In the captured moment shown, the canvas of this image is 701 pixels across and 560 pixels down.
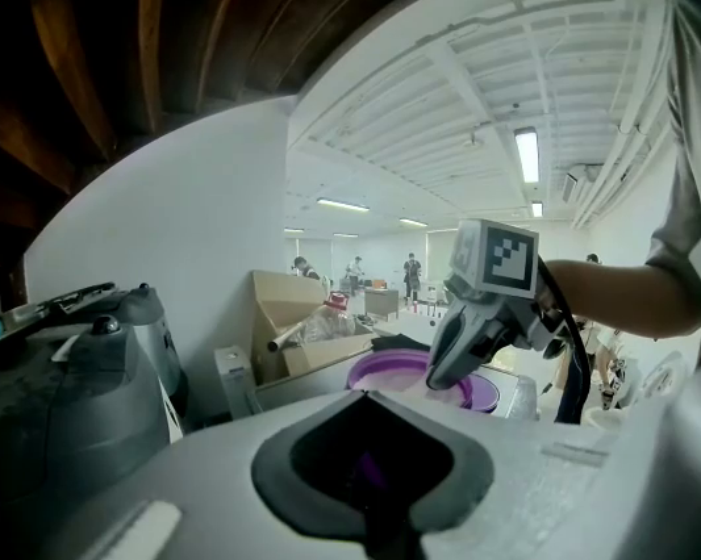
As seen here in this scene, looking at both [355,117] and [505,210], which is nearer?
[355,117]

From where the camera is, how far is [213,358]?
111.5 cm

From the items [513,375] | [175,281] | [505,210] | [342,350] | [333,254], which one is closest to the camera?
[513,375]

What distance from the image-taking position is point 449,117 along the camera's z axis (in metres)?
1.489

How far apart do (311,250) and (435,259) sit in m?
3.360

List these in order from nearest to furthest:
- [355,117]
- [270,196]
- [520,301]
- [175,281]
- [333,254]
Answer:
[520,301] → [175,281] → [270,196] → [355,117] → [333,254]

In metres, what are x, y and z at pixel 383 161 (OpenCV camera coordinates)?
(0.443, -1.671, 2.543)

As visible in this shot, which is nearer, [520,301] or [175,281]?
[520,301]

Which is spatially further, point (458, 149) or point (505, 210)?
point (505, 210)

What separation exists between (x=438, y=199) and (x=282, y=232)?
11.289ft

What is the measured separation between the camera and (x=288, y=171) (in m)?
2.743

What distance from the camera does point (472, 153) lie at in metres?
1.981

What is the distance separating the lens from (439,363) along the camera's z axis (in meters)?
0.198

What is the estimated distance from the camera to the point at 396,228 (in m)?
4.981

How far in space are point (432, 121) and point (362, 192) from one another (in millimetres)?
2102

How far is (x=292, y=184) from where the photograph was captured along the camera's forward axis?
325.1cm

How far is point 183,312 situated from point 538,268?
1467mm

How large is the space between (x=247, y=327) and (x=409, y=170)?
115.33 inches

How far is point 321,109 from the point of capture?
4.249 feet

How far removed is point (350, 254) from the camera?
17.902 ft

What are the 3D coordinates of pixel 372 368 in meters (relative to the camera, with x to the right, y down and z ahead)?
(0.036, 0.144, 0.302)

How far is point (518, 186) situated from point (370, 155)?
2.298 m

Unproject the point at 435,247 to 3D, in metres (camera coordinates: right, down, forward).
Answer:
(2.197, -0.853, 4.849)
